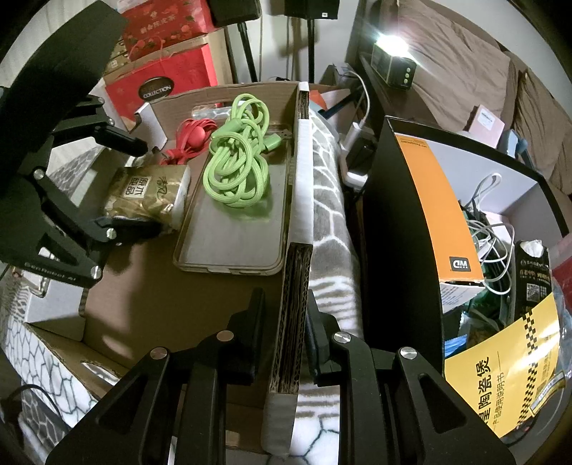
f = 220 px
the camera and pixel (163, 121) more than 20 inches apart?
No.

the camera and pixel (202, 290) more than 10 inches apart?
No.

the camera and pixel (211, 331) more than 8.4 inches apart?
No.

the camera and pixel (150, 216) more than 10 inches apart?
No.

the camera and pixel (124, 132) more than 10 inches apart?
No.

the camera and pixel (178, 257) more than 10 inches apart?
No.

